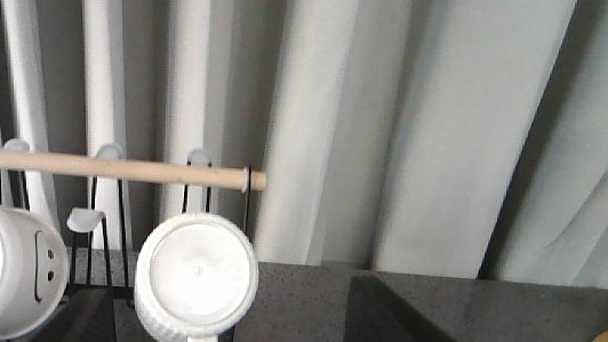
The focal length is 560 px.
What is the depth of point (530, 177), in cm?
57.6
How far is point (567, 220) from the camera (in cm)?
57.9
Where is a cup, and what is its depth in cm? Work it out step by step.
Location: (196, 280)
Opposite edges: (136, 270), (238, 318)
Apparent size = √((238 - 136)² + (318 - 270)²) = 113 px
Real size ≈ 6.6 cm
Distance = focal length × real size / apparent size = 560 × 6.6 / 113 = 32.7 cm
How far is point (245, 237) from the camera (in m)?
0.347
